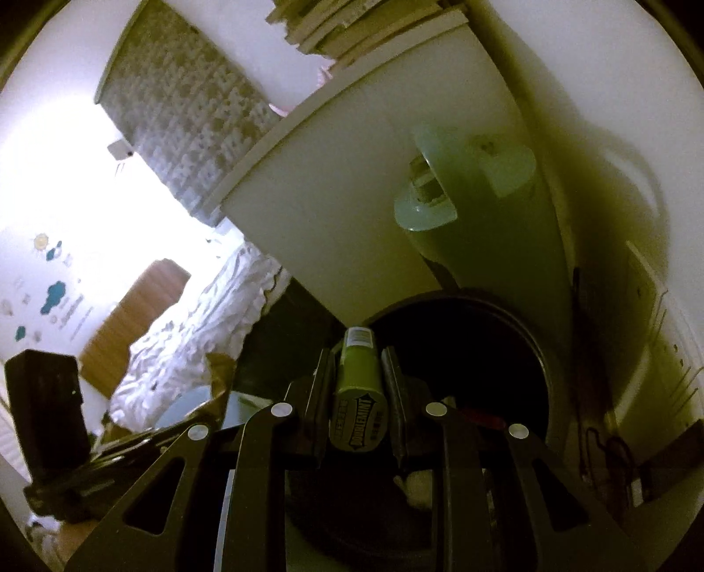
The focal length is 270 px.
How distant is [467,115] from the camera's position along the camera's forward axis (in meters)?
0.314

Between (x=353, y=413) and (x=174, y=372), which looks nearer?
(x=353, y=413)

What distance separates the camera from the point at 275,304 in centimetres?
89.9

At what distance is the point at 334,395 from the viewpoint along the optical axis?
97 millimetres

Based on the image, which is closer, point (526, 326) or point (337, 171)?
point (526, 326)

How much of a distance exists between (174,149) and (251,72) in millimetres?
926

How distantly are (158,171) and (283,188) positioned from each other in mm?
2204

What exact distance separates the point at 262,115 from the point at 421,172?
159.4 centimetres

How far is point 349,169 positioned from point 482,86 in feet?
0.844

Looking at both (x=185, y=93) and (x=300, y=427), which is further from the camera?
(x=185, y=93)

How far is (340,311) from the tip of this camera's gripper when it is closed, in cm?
55.1

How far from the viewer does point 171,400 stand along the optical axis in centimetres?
59.3

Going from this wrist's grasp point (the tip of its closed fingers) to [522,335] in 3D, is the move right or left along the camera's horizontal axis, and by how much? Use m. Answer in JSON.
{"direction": "right", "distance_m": 0.138}

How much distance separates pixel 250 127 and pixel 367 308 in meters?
1.549

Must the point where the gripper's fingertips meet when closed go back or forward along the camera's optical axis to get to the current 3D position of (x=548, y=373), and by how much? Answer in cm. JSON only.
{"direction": "forward", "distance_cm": 2.5}

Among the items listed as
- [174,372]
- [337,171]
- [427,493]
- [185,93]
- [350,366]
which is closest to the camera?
[350,366]

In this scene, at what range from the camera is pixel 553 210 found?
0.716ft

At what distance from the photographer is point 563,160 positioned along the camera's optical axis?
27.0cm

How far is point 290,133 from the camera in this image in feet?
1.252

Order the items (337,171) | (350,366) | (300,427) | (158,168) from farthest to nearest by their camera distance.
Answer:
1. (158,168)
2. (337,171)
3. (350,366)
4. (300,427)

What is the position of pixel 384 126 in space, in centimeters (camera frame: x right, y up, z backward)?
(4.5, 25.0, -35.5)

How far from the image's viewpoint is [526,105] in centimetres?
27.1

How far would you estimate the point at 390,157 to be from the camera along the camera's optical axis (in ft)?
1.274

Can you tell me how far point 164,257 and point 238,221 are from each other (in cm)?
267.8

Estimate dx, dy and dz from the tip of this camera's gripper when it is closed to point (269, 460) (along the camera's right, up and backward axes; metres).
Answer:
(-0.024, -0.008, 0.069)

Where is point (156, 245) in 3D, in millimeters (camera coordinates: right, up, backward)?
(-2177, 521, -2396)

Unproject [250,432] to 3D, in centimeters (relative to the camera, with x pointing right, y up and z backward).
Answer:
(-3.2, -4.2, -7.0)
